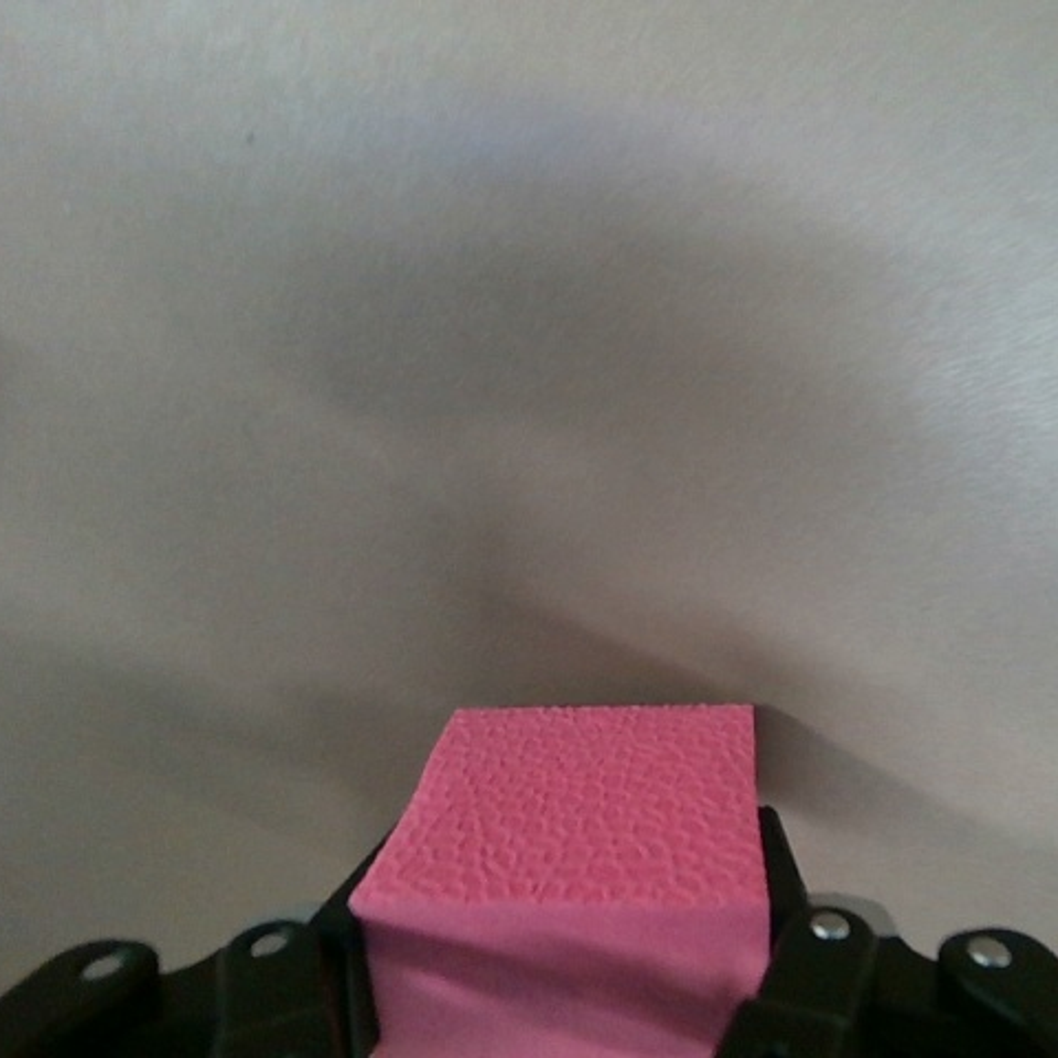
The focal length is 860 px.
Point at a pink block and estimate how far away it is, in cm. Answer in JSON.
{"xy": [563, 898], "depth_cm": 12.1}
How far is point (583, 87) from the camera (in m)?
0.15
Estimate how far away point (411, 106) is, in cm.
15.7
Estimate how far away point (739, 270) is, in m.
0.15
